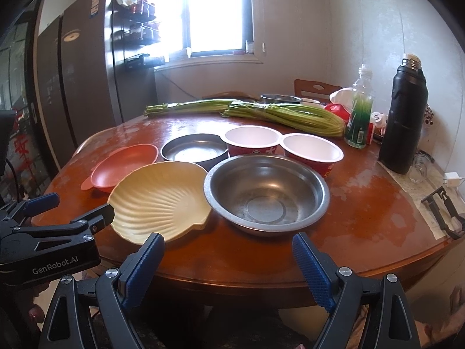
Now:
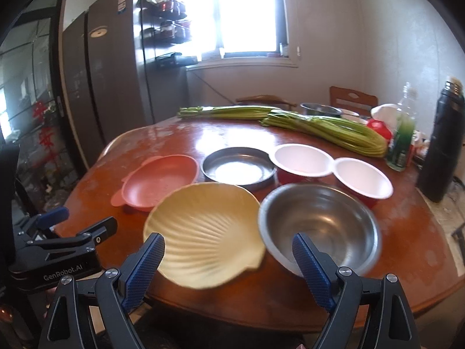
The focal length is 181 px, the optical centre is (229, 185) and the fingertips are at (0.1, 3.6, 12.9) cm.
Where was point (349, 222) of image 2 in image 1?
[298, 186]
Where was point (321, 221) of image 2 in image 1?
[271, 189]
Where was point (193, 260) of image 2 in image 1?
[149, 227]
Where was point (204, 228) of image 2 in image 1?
[160, 200]
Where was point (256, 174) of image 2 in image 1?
[211, 155]
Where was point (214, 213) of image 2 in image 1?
[169, 187]
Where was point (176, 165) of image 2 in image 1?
[139, 154]
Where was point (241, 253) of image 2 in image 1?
[192, 217]
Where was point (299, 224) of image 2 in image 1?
[249, 192]
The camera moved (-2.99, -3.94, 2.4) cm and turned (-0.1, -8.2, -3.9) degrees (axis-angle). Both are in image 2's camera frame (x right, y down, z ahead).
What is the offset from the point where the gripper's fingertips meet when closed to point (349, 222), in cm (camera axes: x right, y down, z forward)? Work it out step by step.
Match in image 1: (298, 186)
Lens distortion: too large to triangulate
Depth ≈ 19.2 cm
Right of the camera ≈ 15.5 cm
Down from the camera ≈ 4.8 cm
From the fingertips = (right, down, depth) - fingertips = (15.5, 4.8, 19.2) - (0.1, 3.6, 12.9) = (15.4, 1.2, 6.3) cm
Between the fingers? no
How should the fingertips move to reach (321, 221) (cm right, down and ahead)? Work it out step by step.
Match in image 1: (271, 189)
Lens distortion: too large to triangulate
Depth ≈ 21.6 cm
Right of the camera ≈ 12.3 cm
Down from the camera ≈ 4.9 cm
From the fingertips = (right, down, depth) - fingertips = (12.3, 4.9, 21.6) - (0.1, 3.6, 12.9) = (12.2, 1.3, 8.7) cm
Between the fingers? no
